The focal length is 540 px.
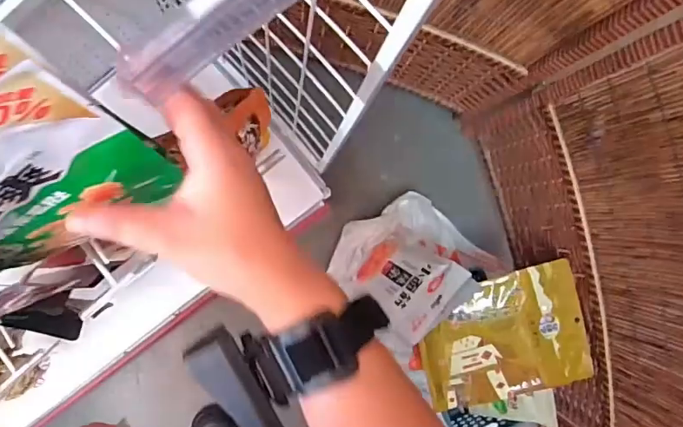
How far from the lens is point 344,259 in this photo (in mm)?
886

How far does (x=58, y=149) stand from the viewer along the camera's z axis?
0.20m

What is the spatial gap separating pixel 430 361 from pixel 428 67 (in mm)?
434

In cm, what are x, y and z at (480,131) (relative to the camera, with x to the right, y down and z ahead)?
(24.0, -14.3, 88.2)

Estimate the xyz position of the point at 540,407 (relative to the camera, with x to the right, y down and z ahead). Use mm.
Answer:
(323, 268, 748)

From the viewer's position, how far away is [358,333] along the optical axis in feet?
0.85

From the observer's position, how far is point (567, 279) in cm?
72.2

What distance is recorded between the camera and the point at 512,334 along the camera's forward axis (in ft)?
2.49

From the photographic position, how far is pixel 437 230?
0.92 m

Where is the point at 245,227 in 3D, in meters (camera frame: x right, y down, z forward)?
(-0.046, 0.007, 0.255)

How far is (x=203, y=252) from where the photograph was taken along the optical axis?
9.68 inches

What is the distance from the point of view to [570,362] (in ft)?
2.34

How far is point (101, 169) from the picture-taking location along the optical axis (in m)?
0.23
